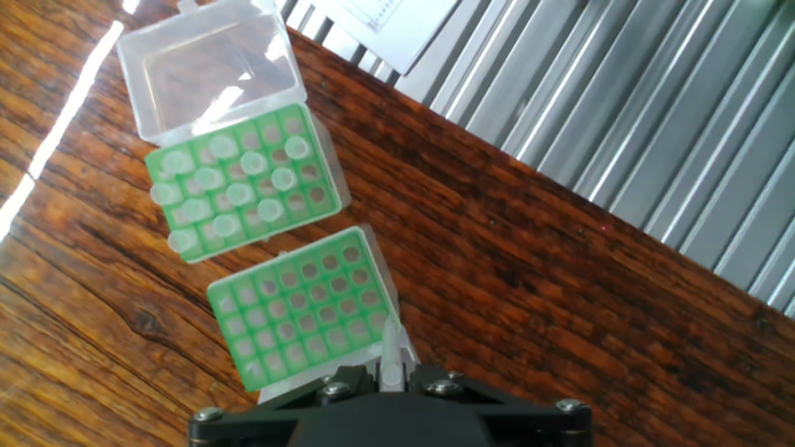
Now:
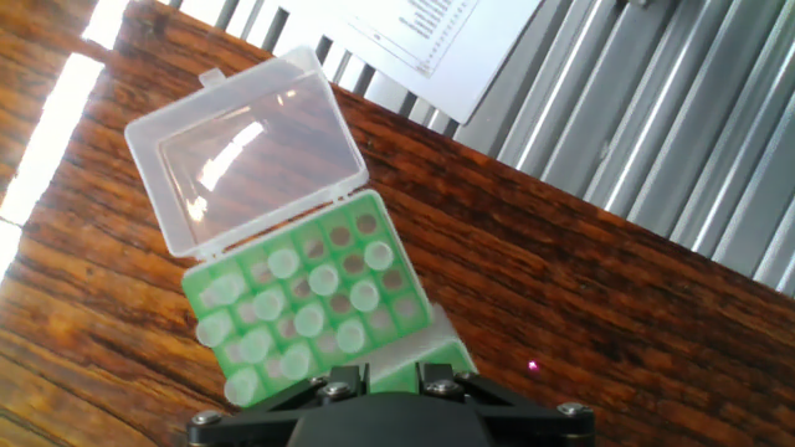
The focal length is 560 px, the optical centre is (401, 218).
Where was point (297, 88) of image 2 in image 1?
[256, 25]
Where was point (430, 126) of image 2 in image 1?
[376, 74]
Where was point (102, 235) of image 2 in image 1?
[97, 140]
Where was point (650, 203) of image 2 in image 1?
[555, 156]
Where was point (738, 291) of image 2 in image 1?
[626, 238]
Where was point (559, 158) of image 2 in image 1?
[481, 113]
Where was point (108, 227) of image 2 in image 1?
[102, 135]
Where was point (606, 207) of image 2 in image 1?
[518, 157]
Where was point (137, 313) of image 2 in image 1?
[119, 208]
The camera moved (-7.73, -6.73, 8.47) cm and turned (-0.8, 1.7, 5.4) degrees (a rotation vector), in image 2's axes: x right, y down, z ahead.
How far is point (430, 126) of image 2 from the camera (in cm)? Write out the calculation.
In image 1: (376, 74)
Lens distortion: small
Corrected for the turn = (376, 74) rotated by (0.8, -1.7, -5.4) degrees = (345, 69)
Parallax in x = 345 − 430 = -85 px
Pixels from centre = 345 − 401 = -56 px
Depth = (focal length × move right − pixels from centre × move ahead) / parallax = (560 × (-7.73) − (-56) × 8.47) / (-85) = (-4328.8 − (-474.32)) / (-85) = -3854.48 / (-85) = 45.3 cm
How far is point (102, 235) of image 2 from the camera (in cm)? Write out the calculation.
In image 1: (97, 140)
Lens distortion: small
Corrected for the turn = (97, 140) rotated by (0.8, -1.7, -5.4) degrees = (68, 161)
Parallax in y = 161 − 235 = -74 px
Pixels from centre = 161 − 218 = -57 px
Depth = (focal length × move down − pixels from centre × move ahead) / parallax = (560 × (-6.73) − (-57) × 8.47) / (-74) = (-3768.8 − (-482.79)) / (-74) = -3286.01 / (-74) = 44.4 cm
